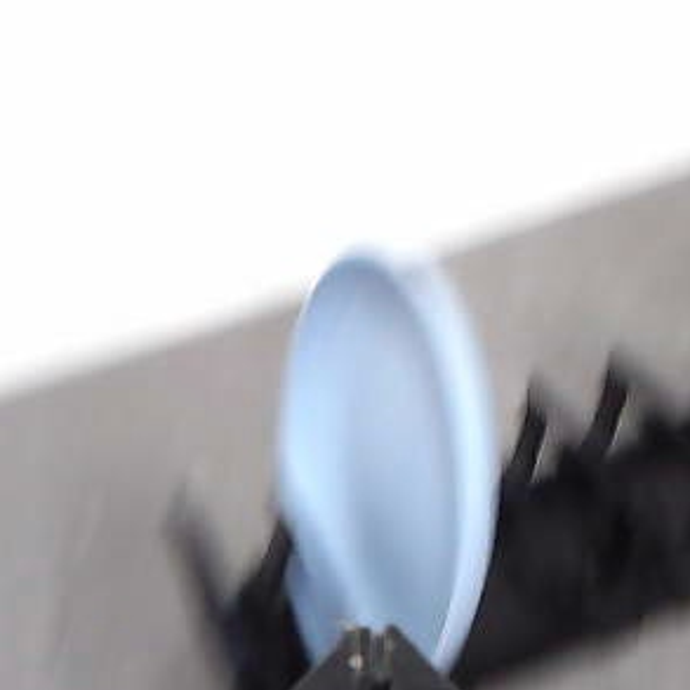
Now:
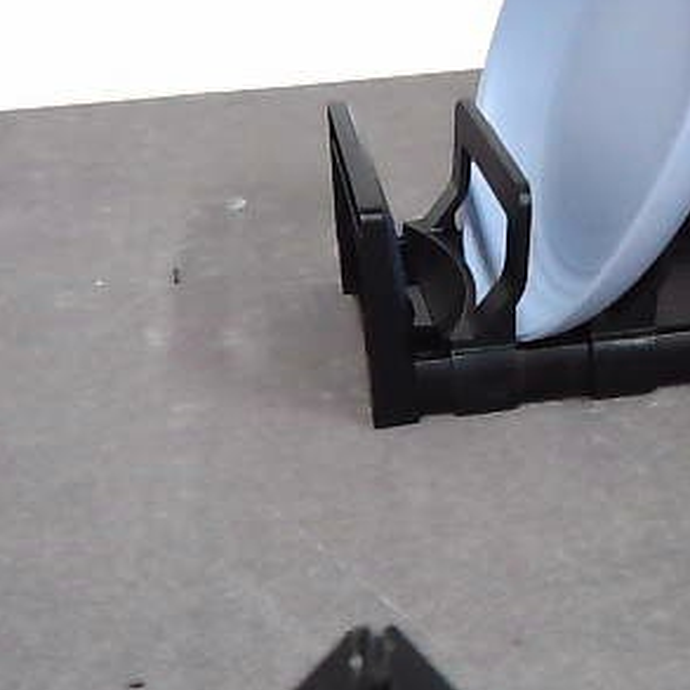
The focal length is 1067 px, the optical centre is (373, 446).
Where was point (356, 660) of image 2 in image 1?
on the gripper
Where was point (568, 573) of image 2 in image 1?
out of view
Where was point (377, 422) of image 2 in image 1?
out of view
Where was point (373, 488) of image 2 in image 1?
out of view
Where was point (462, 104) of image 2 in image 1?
[271, 506]
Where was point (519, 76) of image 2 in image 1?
[310, 457]
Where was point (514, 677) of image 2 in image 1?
out of view
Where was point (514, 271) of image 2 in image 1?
hidden
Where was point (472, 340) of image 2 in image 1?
out of view
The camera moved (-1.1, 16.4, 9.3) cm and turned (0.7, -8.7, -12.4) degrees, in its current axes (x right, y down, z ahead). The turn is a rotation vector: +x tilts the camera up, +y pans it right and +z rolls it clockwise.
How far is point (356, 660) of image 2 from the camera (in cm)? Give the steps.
Same point in image 1: it moves with the camera, so can't triangulate
Depth ≈ 11.8 cm
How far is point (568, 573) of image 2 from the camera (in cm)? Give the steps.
Same point in image 1: out of view, so can't triangulate
Depth ≈ 30.3 cm
